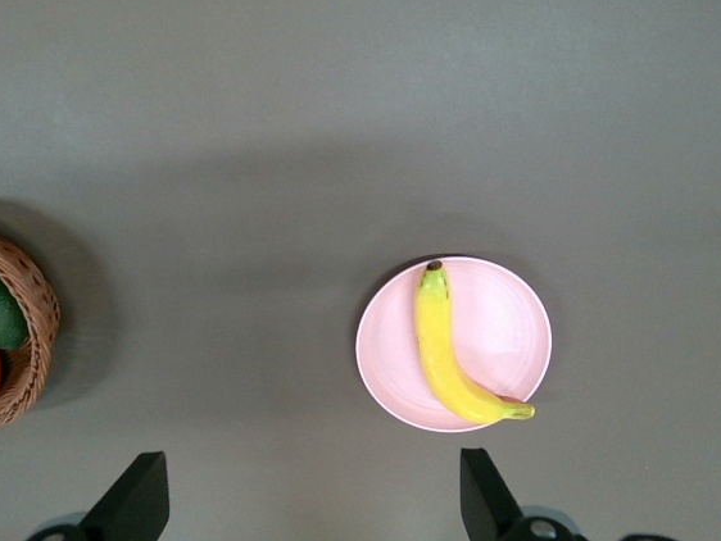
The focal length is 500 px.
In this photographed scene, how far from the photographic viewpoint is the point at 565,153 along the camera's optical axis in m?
0.47

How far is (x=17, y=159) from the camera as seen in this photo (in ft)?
1.62

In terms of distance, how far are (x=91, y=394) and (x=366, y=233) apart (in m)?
0.38

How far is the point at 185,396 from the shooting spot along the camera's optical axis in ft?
1.88

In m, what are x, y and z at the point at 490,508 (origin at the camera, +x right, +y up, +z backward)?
(0.030, -0.055, -0.115)

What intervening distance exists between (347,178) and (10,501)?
0.61 metres

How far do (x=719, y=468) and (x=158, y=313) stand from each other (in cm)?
65.9

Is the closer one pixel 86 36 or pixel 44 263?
pixel 86 36

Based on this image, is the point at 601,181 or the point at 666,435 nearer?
the point at 601,181

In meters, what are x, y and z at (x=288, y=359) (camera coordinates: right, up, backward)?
(-0.081, -0.100, -0.551)

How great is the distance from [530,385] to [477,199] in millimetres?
210

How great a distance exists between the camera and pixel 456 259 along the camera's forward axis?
49.4cm

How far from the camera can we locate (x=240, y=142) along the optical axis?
0.48 m

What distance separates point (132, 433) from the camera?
0.59 metres

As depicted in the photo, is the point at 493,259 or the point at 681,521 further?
the point at 681,521

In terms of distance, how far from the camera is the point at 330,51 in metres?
0.45

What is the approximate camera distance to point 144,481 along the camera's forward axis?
130 millimetres

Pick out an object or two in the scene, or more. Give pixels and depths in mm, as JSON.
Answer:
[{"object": "pink plate", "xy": [504, 326], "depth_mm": 524}, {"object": "banana", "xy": [443, 353], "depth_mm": 504}]
